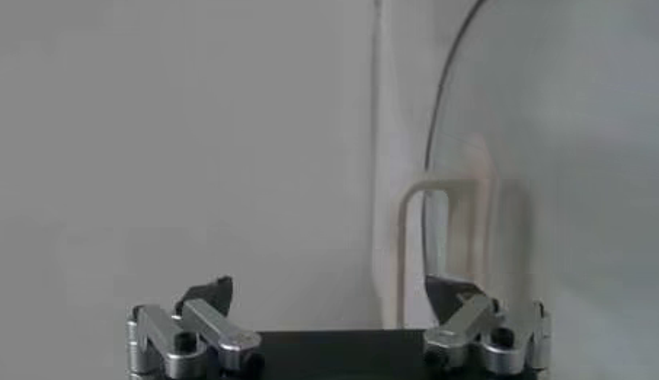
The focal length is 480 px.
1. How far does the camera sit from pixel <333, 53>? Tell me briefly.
It's about 0.542 m away.
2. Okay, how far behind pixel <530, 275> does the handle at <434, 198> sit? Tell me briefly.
Close to 0.113 m.
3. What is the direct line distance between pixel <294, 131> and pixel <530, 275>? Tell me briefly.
Approximately 0.366 m.
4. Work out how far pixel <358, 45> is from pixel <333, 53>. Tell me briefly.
Roughly 0.029 m.
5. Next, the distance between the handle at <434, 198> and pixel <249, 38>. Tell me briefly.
The distance is about 0.296 m.
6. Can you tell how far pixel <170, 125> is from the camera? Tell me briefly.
Its depth is about 0.539 m.
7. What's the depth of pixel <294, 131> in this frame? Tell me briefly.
Depth: 0.560 m.
